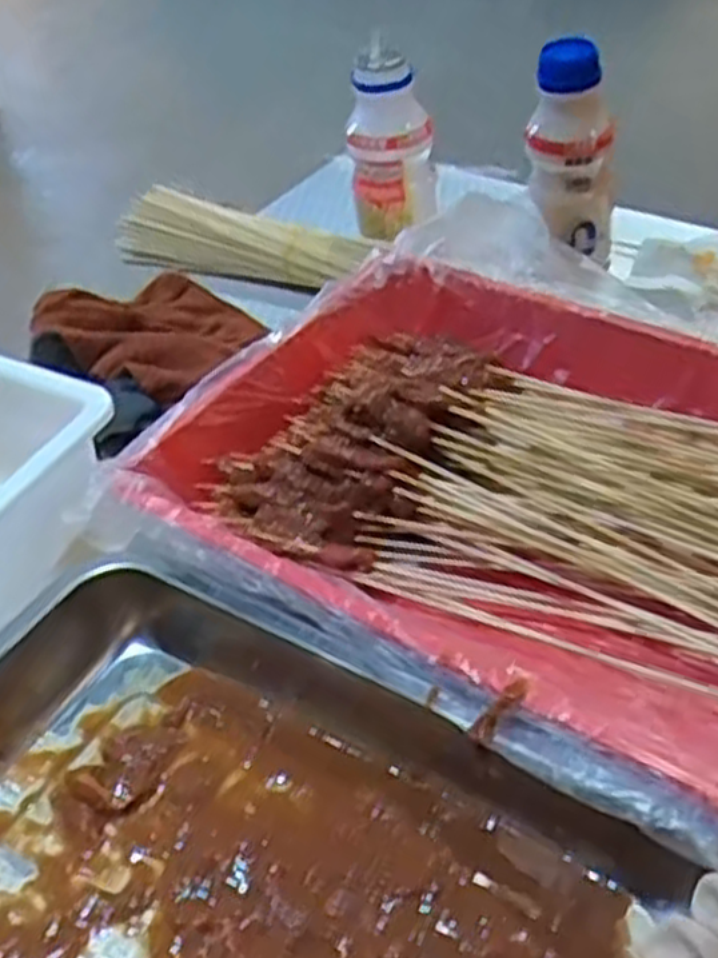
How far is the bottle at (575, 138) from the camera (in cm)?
69.7
